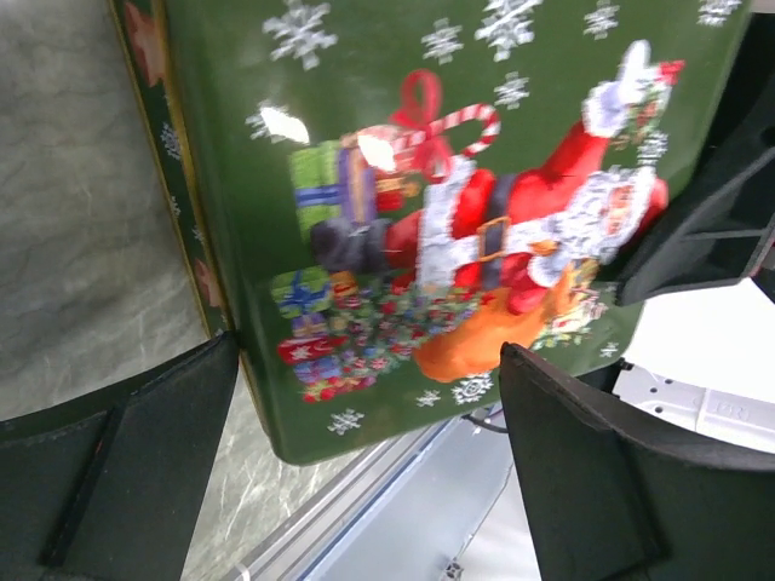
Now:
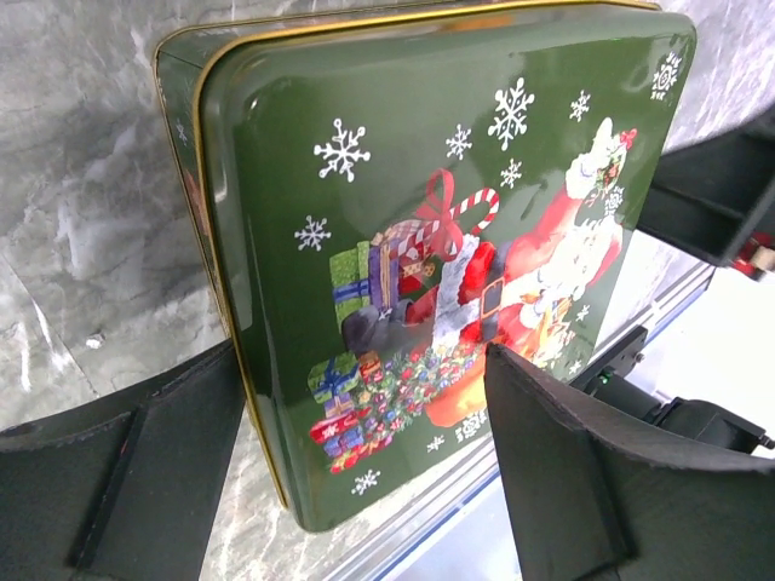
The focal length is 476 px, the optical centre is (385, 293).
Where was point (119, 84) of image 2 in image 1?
out of view
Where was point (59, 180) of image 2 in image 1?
out of view
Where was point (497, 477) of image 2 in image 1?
[443, 428]
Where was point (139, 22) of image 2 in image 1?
out of view
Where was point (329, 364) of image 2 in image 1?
moved
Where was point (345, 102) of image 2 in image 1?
out of view
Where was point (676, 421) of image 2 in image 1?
hidden
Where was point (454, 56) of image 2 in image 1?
out of view
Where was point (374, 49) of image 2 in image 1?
out of view
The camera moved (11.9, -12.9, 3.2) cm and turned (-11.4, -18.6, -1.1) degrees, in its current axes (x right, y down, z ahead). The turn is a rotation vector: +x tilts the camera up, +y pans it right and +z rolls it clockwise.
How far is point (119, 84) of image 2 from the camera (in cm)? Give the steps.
Same point in image 1: out of view, so can't triangulate
Depth by eye ≈ 12.3 cm
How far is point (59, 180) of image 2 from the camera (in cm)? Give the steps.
Same point in image 1: out of view, so can't triangulate
Depth by eye ≈ 12.5 cm
